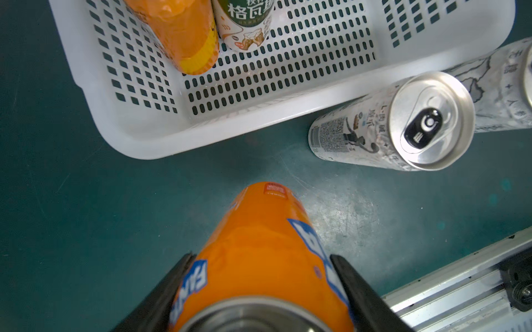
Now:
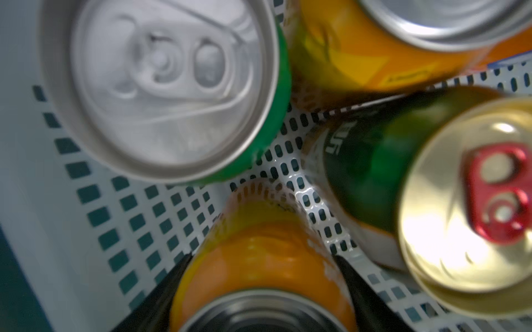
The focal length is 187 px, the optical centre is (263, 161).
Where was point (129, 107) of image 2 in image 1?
out of view
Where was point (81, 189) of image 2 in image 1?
out of view
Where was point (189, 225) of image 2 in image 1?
[136, 30]
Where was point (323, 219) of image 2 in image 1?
[239, 72]
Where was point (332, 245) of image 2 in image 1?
[246, 92]
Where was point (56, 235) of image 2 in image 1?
out of view
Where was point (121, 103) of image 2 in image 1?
out of view
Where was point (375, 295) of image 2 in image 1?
on the gripper
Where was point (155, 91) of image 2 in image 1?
out of view
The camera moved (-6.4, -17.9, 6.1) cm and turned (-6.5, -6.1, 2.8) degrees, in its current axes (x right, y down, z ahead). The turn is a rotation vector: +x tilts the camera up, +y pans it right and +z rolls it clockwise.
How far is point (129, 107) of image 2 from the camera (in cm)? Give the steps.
Same point in image 1: out of view, so can't triangulate
Estimated depth ≈ 4.5 cm
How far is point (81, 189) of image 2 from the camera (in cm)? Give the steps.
Same point in image 1: out of view, so can't triangulate
Estimated depth ≈ 7.8 cm
